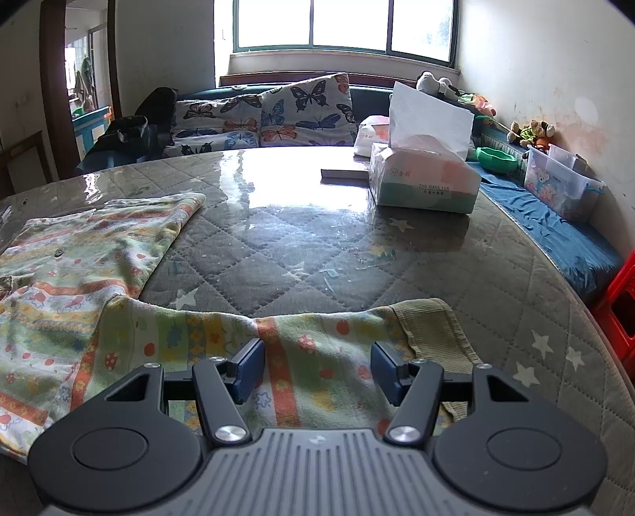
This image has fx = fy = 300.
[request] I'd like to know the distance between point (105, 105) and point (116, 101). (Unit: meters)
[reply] It comes to 2.266 meters.
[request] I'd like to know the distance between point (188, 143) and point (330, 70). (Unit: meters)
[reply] It comes to 1.426 meters.
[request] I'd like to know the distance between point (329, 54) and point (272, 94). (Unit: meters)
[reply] It comes to 0.978 meters.
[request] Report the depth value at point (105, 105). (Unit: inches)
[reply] 117.0 inches.
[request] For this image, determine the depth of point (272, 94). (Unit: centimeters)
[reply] Somewhere near 158.5 centimeters.
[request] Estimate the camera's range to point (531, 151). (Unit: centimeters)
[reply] Maybe 119.3 centimeters.
